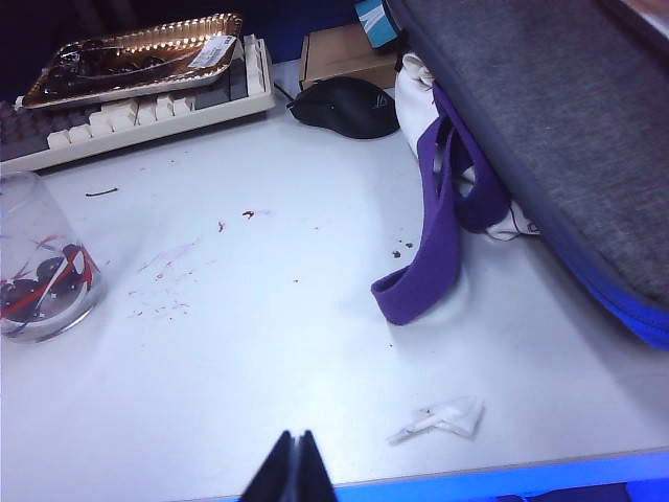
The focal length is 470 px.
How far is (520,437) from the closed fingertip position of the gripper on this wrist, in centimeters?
14.9

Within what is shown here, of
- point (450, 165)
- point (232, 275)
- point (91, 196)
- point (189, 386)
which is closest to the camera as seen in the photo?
point (189, 386)

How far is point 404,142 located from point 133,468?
1.066 ft

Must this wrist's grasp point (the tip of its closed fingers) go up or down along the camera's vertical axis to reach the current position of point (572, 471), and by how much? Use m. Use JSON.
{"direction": "down", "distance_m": 0.052}

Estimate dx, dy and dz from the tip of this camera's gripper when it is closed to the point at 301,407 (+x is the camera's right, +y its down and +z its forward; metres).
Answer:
(-0.011, 0.043, 0.145)

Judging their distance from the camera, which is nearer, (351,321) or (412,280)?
(412,280)

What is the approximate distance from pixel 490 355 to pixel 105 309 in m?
0.256

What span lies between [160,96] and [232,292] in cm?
30.0

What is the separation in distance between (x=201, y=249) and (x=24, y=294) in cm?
11.6

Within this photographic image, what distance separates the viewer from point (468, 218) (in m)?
0.302

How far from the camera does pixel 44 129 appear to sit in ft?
1.708

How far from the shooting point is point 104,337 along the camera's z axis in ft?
1.014

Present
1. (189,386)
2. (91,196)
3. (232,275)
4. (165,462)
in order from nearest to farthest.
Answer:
(165,462)
(189,386)
(232,275)
(91,196)

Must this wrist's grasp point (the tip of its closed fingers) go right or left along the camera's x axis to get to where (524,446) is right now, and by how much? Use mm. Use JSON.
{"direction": "right", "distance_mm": 88}

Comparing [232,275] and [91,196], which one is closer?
[232,275]

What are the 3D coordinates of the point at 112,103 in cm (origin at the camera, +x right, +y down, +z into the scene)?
(-24.9, -16.0, 52.1)

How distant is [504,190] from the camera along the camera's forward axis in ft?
0.925

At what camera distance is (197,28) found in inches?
22.29

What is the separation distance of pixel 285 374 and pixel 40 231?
17.9 centimetres

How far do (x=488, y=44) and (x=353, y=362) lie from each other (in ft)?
0.764

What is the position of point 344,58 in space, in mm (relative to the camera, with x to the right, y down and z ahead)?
(5, -222, 554)

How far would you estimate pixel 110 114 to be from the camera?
1.675ft

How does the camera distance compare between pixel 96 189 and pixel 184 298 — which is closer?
pixel 184 298

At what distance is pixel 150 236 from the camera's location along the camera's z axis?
1.283 ft

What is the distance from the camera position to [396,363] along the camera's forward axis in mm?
250

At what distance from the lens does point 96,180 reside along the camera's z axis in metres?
0.491

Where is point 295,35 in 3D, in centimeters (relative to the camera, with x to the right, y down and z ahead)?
(-6.3, -29.9, 66.5)
